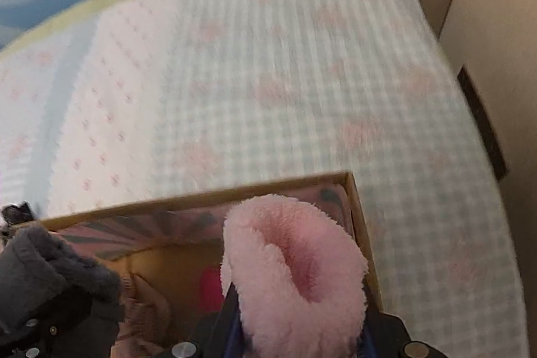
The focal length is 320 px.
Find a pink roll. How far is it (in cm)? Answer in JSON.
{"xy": [296, 296], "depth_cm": 9.7}
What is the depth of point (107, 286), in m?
0.151
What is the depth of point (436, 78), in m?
0.341
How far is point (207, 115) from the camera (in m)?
0.342
